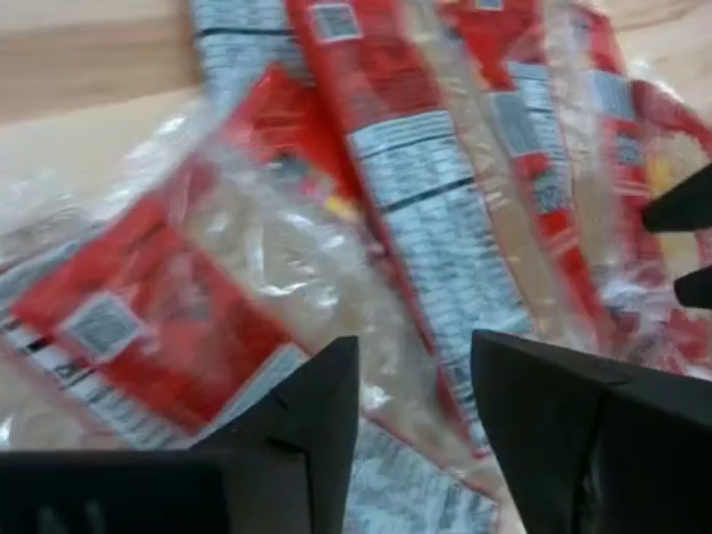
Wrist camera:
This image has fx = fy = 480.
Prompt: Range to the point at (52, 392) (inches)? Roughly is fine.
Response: Looks like 5 in.

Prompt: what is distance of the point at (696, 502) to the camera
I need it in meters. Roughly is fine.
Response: 0.04 m or so.

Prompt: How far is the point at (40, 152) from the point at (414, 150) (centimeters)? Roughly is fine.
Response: approx 11 cm

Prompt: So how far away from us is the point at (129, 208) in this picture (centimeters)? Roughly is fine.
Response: Looks like 14 cm.

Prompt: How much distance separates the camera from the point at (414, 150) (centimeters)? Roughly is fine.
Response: Close to 16 cm.

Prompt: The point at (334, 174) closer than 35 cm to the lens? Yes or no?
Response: Yes.

